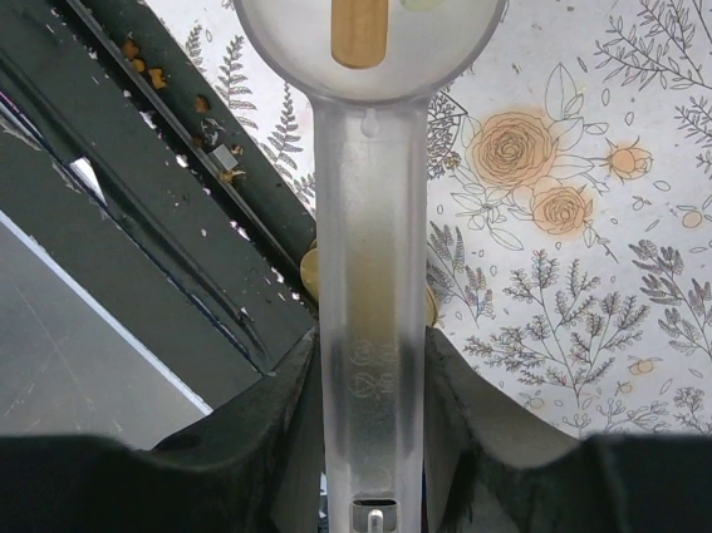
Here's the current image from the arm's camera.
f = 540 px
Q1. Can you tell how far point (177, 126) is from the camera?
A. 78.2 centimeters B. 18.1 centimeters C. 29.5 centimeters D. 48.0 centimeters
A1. C.

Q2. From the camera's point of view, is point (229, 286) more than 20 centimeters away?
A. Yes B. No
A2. A.

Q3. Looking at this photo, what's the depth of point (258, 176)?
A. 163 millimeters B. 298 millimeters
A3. B.

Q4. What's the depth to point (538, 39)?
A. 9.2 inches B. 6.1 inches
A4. A.

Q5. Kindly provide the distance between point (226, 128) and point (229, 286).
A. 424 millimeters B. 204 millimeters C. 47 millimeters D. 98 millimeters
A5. D.

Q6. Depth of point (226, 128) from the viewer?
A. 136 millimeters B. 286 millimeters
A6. B.

